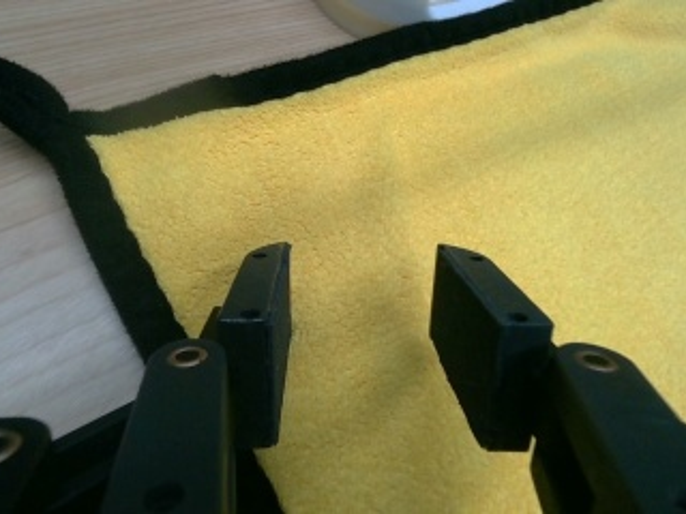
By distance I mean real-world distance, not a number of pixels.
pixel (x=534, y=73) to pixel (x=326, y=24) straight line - 0.09 m
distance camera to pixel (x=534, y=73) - 0.19 m
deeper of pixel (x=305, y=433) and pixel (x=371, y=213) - Pixel (x=371, y=213)
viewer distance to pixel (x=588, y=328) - 0.14 m
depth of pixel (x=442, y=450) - 0.11 m
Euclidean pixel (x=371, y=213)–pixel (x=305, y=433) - 0.06 m
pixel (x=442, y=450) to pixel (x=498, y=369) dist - 0.05 m
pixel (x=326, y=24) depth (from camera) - 0.17 m
